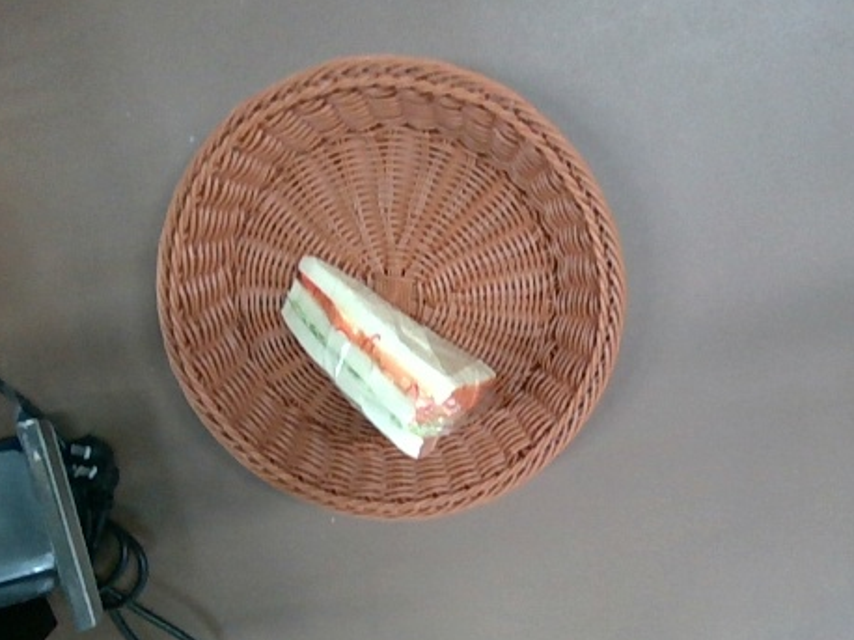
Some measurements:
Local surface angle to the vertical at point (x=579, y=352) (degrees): 22 degrees
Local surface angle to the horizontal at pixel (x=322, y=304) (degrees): 45 degrees
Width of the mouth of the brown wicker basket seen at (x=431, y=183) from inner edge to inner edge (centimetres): 27.3cm
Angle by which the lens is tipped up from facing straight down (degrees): 13 degrees
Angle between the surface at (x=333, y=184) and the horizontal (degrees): 7 degrees
